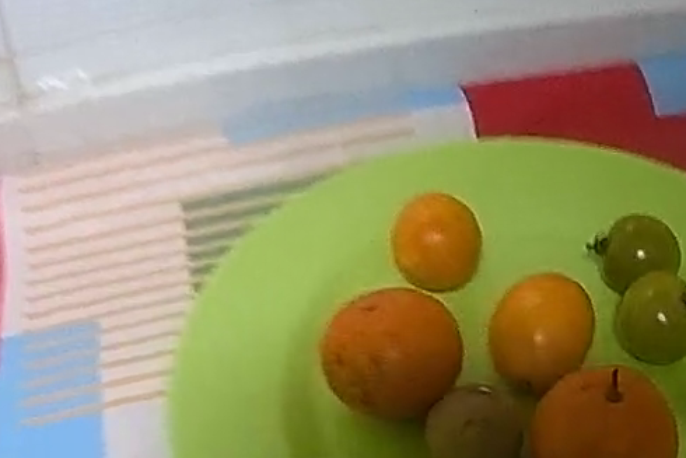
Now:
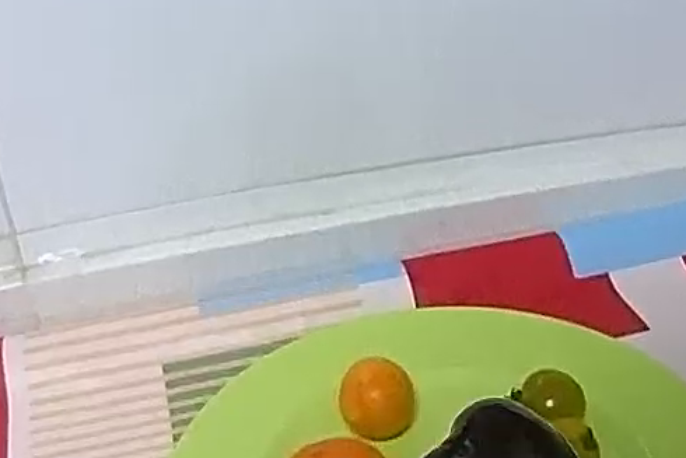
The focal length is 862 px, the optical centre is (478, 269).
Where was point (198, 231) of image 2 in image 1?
[225, 51]
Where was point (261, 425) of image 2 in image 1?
[297, 272]
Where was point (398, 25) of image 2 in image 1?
out of view
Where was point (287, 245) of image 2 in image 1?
[329, 67]
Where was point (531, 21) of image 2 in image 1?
out of view
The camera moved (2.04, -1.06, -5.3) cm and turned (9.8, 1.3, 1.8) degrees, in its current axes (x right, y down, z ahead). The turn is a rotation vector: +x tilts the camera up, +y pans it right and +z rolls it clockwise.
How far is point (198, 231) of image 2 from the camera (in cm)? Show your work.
Same point in image 1: (225, 51)
Lens distortion: too large to triangulate
Estimated depth ≈ 40.7 cm
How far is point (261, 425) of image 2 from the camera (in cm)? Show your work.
Same point in image 1: (297, 272)
Lens distortion: too large to triangulate
Estimated depth ≈ 33.5 cm
